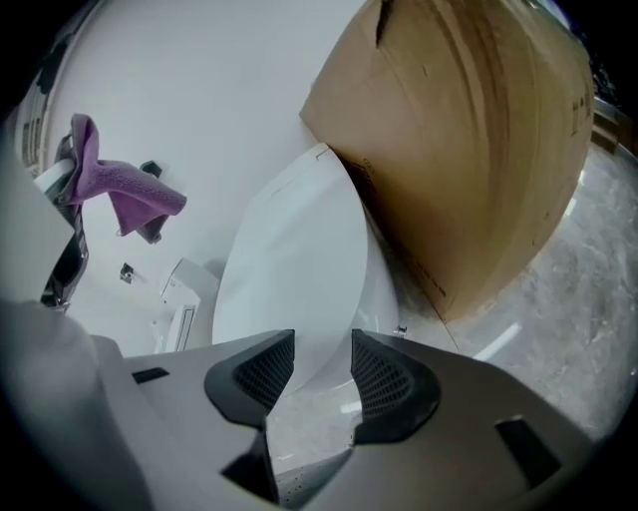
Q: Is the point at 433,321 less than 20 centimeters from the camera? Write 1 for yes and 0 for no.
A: 0
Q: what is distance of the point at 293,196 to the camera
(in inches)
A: Its depth is about 13.6 inches.
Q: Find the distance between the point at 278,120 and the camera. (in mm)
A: About 548 millimeters.
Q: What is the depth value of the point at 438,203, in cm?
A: About 14.6 centimeters.
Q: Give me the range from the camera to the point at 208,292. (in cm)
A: Maybe 82.3 centimeters.
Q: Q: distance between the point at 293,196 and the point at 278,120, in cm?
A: 54.3 centimeters or so.
